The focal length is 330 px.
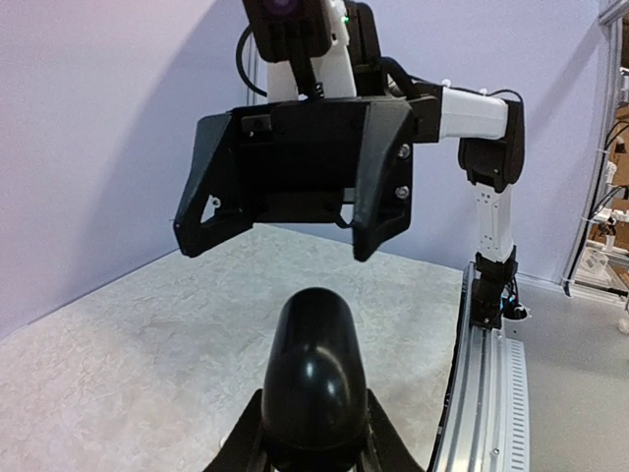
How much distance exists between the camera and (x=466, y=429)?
1.215 feet

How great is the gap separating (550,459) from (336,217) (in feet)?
1.491

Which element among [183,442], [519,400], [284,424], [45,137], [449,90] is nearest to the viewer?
[284,424]

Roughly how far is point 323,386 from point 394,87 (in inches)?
9.91

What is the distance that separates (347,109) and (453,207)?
2.550 ft

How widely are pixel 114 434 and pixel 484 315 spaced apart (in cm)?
67.7

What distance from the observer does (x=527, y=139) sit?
0.698 m

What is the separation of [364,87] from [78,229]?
24.99 inches

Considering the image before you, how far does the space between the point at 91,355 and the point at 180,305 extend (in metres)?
0.207

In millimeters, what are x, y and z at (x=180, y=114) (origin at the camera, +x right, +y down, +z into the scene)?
(-336, -300, 779)

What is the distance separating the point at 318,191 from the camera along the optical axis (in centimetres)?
18.2

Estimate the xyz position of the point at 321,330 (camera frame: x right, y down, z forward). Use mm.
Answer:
(3, 24, 79)

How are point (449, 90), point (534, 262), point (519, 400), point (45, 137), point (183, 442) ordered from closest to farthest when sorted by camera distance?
point (449, 90) < point (183, 442) < point (519, 400) < point (45, 137) < point (534, 262)

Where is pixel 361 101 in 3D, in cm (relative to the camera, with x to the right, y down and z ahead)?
(2.4, -6.3, 15.4)

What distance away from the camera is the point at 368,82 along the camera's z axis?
25.1cm

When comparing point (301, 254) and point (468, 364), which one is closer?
point (468, 364)

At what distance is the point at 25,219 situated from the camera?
466 millimetres

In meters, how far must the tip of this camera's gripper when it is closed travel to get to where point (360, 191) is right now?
0.073

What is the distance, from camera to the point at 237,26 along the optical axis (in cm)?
86.9

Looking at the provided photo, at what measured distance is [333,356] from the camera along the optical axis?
0.236ft

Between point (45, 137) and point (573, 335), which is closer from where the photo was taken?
point (45, 137)

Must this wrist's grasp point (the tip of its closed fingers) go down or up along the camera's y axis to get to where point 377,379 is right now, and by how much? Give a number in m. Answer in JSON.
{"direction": "down", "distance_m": 0.172}

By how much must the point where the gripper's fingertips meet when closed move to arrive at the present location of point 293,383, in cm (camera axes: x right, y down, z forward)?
(-0.4, -2.1, -2.8)

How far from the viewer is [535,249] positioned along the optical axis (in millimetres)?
764

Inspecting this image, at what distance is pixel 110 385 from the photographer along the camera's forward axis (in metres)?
0.399

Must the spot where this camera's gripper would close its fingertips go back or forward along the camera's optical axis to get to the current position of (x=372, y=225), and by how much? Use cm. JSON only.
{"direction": "forward", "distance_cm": 2.5}

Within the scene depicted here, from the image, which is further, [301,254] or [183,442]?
[301,254]
